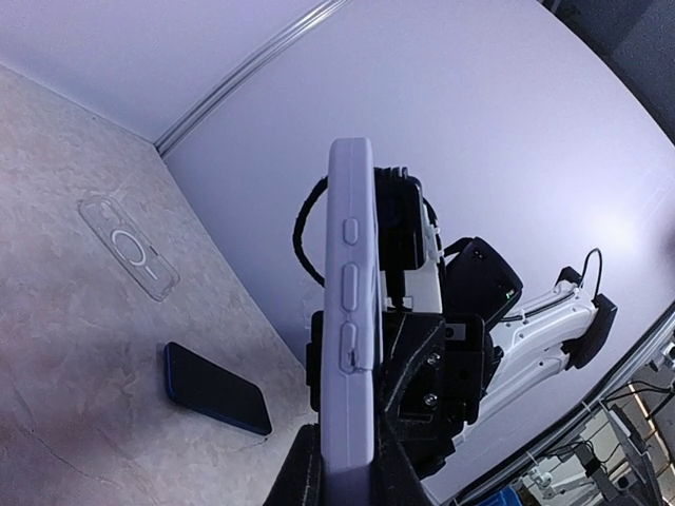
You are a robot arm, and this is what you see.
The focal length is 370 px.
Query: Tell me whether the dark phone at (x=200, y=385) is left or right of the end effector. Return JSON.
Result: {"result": "left"}
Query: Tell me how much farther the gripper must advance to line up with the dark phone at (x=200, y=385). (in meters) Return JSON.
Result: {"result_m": 0.186}
